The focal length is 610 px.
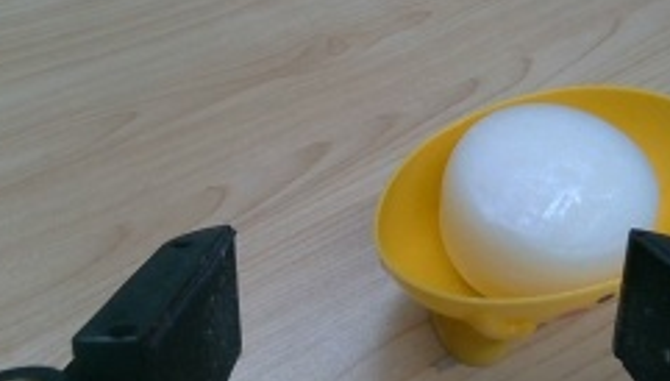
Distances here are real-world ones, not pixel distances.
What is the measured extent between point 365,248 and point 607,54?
6.85 inches

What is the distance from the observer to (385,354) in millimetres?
210

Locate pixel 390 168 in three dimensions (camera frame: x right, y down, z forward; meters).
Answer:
(0.025, -0.009, 0.264)

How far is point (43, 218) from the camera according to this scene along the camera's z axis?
0.828 ft

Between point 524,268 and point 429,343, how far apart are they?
0.06 m

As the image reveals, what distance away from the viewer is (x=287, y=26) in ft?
1.08

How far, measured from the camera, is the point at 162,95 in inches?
11.67

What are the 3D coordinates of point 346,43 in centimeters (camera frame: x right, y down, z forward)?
(0.6, -7.6, 31.9)

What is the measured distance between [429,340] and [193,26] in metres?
0.21

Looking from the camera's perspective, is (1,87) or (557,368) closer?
(557,368)

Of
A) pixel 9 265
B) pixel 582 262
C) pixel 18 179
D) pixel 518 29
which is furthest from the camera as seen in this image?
pixel 518 29

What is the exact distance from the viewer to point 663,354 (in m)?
0.09

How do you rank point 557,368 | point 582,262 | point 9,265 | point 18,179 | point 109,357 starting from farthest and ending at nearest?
point 18,179 → point 9,265 → point 557,368 → point 582,262 → point 109,357

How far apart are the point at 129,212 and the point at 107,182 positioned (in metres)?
0.02

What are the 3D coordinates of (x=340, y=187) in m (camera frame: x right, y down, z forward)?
(0.003, -0.001, 0.258)

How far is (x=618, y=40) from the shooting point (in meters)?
0.32

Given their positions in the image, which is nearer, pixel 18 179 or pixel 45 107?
pixel 18 179

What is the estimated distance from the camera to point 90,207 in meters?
0.26

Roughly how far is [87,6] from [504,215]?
0.27 meters

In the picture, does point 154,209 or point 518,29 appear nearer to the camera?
point 154,209

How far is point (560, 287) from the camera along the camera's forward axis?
16.7 centimetres

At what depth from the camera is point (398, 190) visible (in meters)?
0.19

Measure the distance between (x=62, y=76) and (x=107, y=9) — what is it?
54mm
